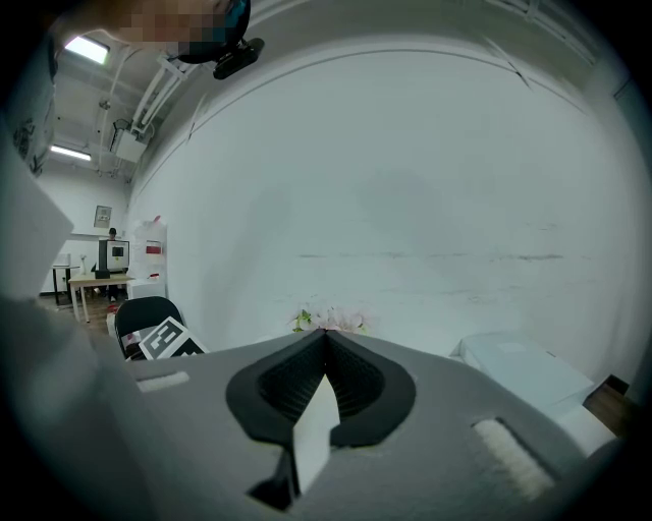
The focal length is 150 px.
Who's closer to the camera, the spot at pixel (x=412, y=303) or the spot at pixel (x=309, y=280)? -> It looks like the spot at pixel (x=412, y=303) is nearer.
What's the spatial distance between the spot at pixel (x=241, y=135) and the spot at pixel (x=241, y=125) in mm? -> 90 millimeters
I'd like to know the distance between the spot at pixel (x=187, y=294) and the spot at pixel (x=309, y=280). Use mm. -> I'd say 838 millimeters.
Now find how far the spot at pixel (x=276, y=313) is from the spot at pixel (x=239, y=128). Use mm. -> ~956 millimeters
Is the spot at pixel (x=241, y=135) less than 250 millimeters from the camera? True or false? -> False
